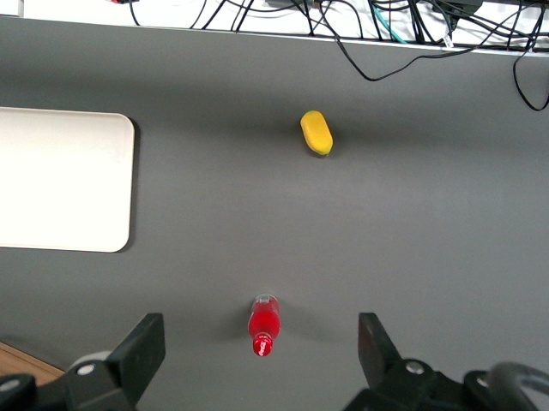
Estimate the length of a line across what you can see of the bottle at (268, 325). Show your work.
Actual size ≈ 5.1 cm
Opposite edges: (248, 325), (280, 325)
Size in the image = 280 - 248 = 32 px
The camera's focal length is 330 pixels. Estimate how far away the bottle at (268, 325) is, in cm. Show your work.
Distance from the camera = focal length × actual size / size in the image = 330 × 5.1 / 32 = 52.6 cm
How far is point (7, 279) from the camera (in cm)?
63.5
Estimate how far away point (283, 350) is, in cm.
65.1
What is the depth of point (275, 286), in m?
0.650
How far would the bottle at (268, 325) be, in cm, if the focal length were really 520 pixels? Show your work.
Distance from the camera = focal length × actual size / size in the image = 520 × 5.1 / 32 = 82.9 cm
